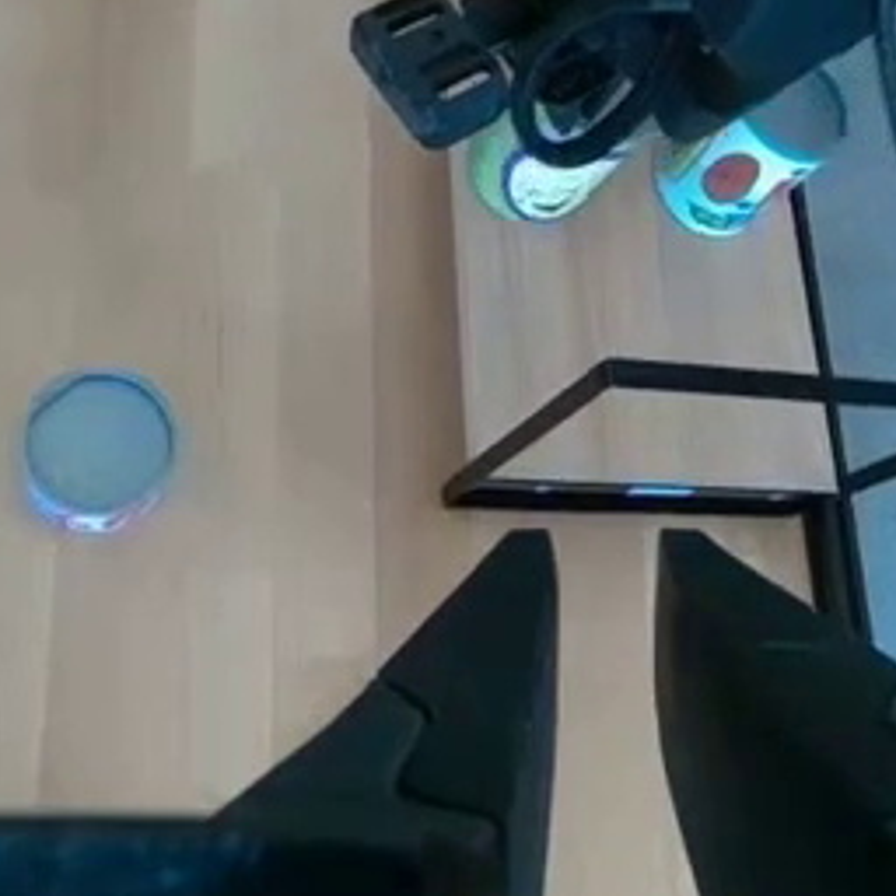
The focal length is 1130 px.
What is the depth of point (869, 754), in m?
0.06
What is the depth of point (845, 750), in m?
0.07
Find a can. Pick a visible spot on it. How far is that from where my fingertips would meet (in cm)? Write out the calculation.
Where the fingertips would meet: at (583, 587), depth ≈ 10.9 cm
Can: at (722, 173), depth ≈ 56.5 cm
Forward = object depth - fingertip depth = 56.5 - 10.9 = 45.6 cm
Right of the fingertips ≈ 11.4 cm
Down from the fingertips ≈ -12.9 cm
Straight-line distance = √(forward² + right² + down²) = √(45.6² + 11.4² + (-12.9)²) = 48.7 cm
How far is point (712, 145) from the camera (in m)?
0.56
